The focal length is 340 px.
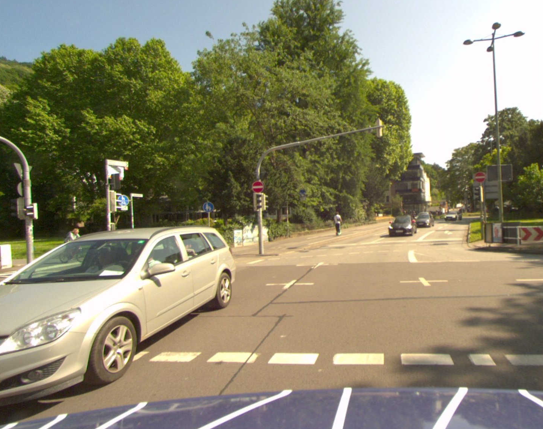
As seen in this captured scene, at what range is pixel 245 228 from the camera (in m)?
22.6

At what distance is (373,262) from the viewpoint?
459 inches

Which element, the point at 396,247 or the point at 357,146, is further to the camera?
the point at 357,146

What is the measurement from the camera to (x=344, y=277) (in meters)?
9.23

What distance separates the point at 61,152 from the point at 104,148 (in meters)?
6.67

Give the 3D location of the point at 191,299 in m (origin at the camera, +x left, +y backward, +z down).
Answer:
(1.04, -5.19, 1.20)

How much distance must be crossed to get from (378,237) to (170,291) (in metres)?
21.3

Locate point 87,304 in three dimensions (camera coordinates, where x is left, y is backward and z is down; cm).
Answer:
(174, -389, 89)

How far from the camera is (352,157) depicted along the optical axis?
113 feet

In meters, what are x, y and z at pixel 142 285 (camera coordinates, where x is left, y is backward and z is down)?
(1.40, -4.39, 0.82)

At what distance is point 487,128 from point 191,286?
61632mm

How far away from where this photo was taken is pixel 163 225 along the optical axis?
64.9m

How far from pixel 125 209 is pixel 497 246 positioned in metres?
19.6

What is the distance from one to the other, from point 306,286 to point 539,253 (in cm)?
911

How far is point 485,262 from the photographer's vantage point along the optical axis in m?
9.75

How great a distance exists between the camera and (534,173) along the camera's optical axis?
32.3m

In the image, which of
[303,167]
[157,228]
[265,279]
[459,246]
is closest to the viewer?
[265,279]

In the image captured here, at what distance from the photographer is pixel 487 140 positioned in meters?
56.0

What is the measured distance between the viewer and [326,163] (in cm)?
3334

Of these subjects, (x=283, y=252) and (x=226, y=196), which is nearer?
(x=283, y=252)

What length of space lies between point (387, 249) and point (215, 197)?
1197 centimetres

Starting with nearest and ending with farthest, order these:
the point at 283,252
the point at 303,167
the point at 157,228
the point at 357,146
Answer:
the point at 283,252
the point at 303,167
the point at 357,146
the point at 157,228

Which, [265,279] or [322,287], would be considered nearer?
[322,287]
